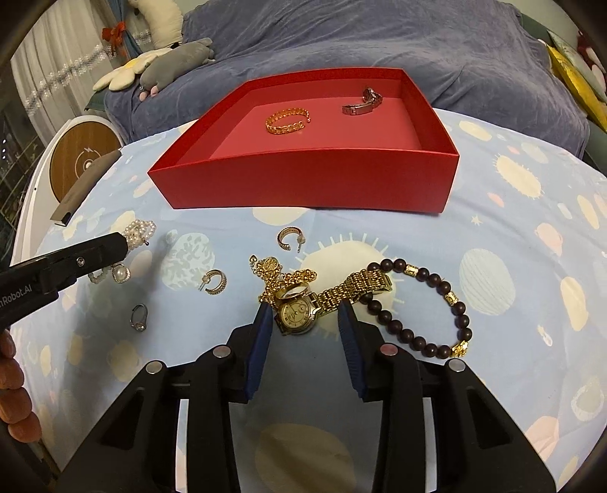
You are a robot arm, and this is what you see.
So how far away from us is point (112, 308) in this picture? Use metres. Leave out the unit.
0.149
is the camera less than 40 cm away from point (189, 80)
Nope
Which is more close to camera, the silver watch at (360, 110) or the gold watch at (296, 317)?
gold watch
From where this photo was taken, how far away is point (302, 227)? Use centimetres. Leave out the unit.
16.2
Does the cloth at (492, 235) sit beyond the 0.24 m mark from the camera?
Nope
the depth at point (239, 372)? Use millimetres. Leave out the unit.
71
